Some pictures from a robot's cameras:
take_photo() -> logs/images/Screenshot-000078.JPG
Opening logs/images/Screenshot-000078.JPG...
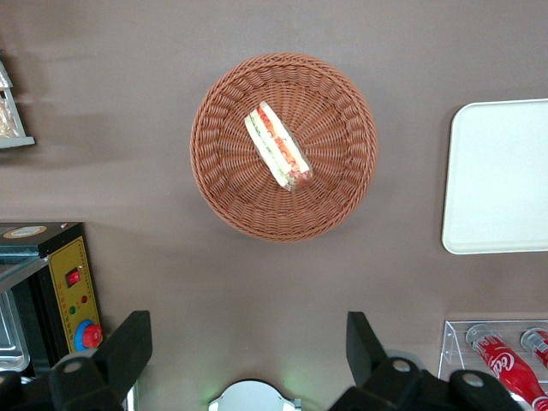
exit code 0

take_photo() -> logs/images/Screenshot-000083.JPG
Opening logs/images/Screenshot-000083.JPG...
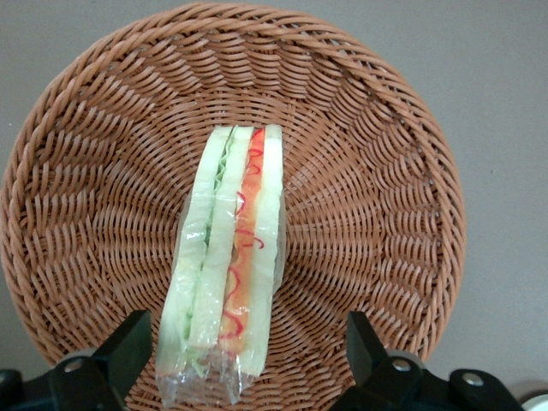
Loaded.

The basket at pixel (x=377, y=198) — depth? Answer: 0.246 metres
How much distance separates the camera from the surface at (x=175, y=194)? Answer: 0.245 metres
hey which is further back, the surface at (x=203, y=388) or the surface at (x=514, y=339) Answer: the surface at (x=514, y=339)
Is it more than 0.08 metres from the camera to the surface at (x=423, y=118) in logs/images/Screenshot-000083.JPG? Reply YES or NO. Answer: YES
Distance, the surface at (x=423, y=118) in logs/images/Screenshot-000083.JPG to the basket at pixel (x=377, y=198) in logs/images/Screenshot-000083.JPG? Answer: 0.071 metres
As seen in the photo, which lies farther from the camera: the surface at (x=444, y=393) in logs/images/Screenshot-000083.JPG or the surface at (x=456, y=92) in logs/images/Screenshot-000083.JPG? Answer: the surface at (x=456, y=92) in logs/images/Screenshot-000083.JPG
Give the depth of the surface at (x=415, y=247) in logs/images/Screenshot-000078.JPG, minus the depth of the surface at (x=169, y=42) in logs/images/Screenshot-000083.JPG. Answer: 0.420 metres
